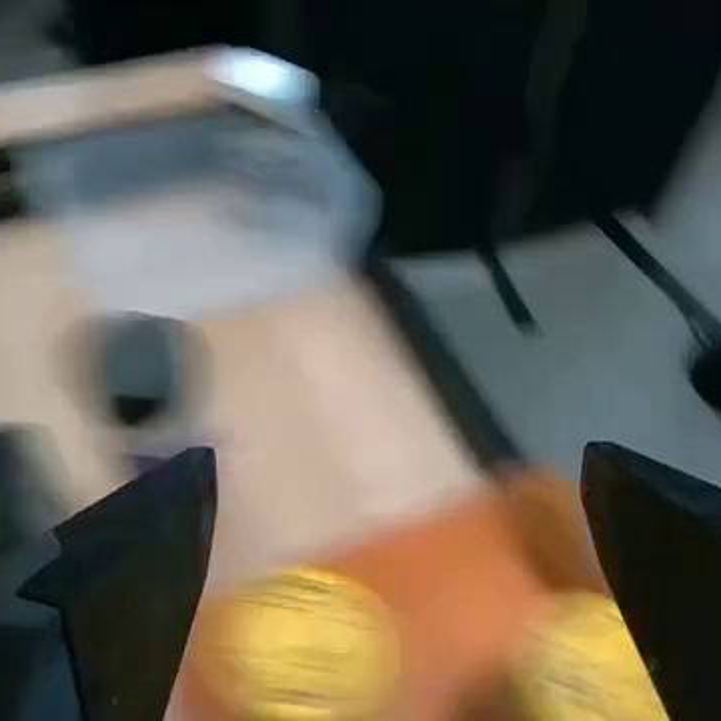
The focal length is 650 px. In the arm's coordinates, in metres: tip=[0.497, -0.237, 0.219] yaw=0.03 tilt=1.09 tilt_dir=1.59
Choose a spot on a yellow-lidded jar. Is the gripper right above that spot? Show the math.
Yellow-lidded jar: at (305, 641)
Where the gripper would land: (362, 666)
Gap right in the image ≈ -0.017 m
Gap up in the image ≈ 0.007 m
Image right, in the arm's axes = (cos(yaw), sin(yaw)) = (cos(0.03), sin(0.03)) = (1.000, 0.030)
Image up, in the arm's axes = (-sin(yaw), cos(yaw)) = (-0.030, 1.000)
Move = gap right × image right + gap up × image up = -0.017 × (1.000, 0.030) + 0.007 × (-0.030, 1.000) = (-0.017, 0.006) m
New position = tip + move = (0.497, -0.237) + (-0.017, 0.006) = (0.480, -0.231) m
Length of the move = √((-0.017)² + 0.006²) = 0.018 m
Lined up (within 0.02 m)? 0.018 < 0.02, so yes
